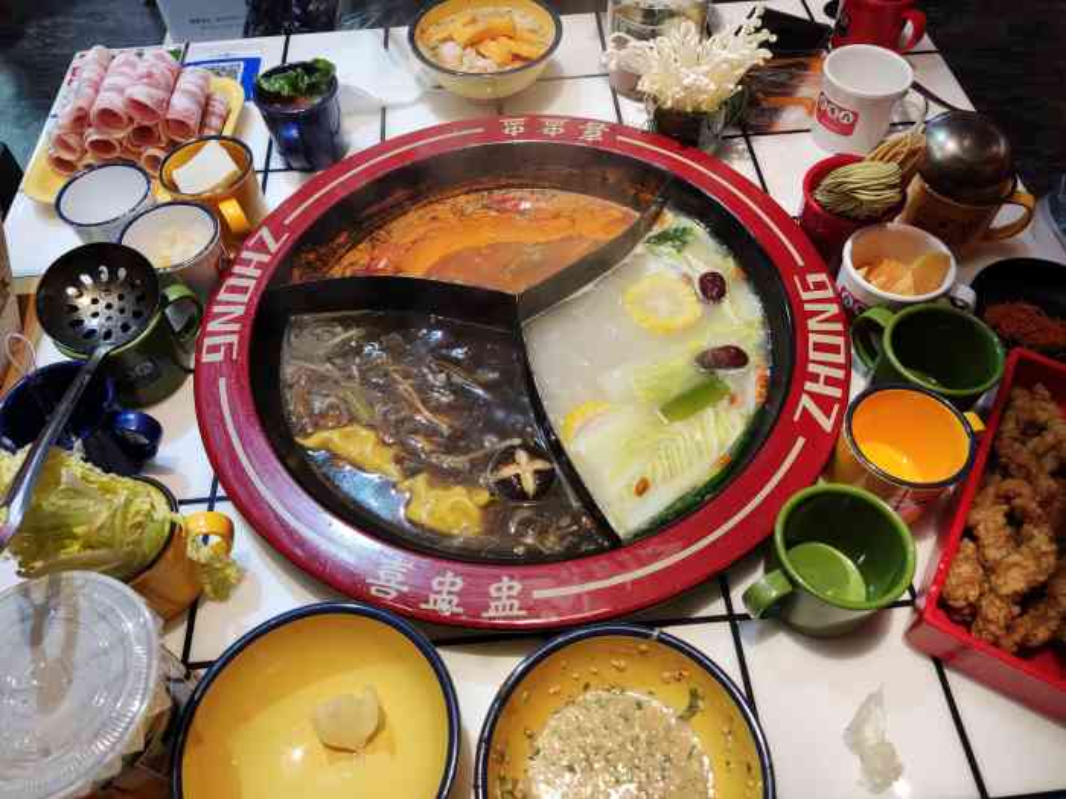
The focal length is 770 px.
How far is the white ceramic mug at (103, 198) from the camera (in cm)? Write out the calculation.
Edge pixels: (54, 201), (151, 201)
True span: about 8.0 cm
Apparent span = 151 - 54 = 97 px
Distance = focal length * true span / apparent span = 770 * 8.0 / 97 = 63.5 cm
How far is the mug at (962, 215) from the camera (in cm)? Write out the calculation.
Edge pixels: (901, 209), (1029, 223)
True span: about 9.8 cm
Apparent span = sqrt((1029 - 901)^2 + (223 - 209)^2) = 129 px
Distance = focal length * true span / apparent span = 770 * 9.8 / 129 = 58.5 cm
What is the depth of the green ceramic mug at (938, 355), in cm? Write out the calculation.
Edge pixels: (851, 326), (1003, 369)
True span: about 10.5 cm
Apparent span = sqrt((1003 - 851)^2 + (369 - 326)^2) = 158 px
Distance = focal length * true span / apparent span = 770 * 10.5 / 158 = 51.2 cm
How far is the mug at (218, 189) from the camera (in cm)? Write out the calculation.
Edge pixels: (171, 151), (258, 223)
True span: about 9.4 cm
Apparent span = sqrt((258 - 171)^2 + (223 - 151)^2) = 113 px
Distance = focal length * true span / apparent span = 770 * 9.4 / 113 = 64.1 cm
